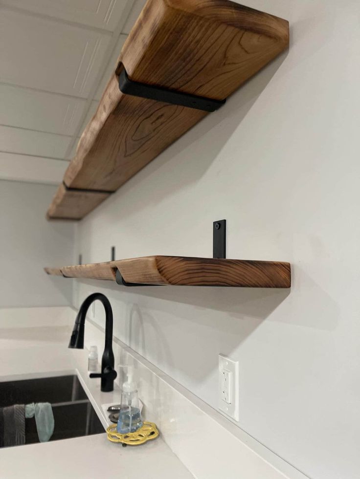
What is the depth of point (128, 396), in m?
1.122
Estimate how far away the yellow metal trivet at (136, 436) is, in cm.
106.2
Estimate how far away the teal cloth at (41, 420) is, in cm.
147.4
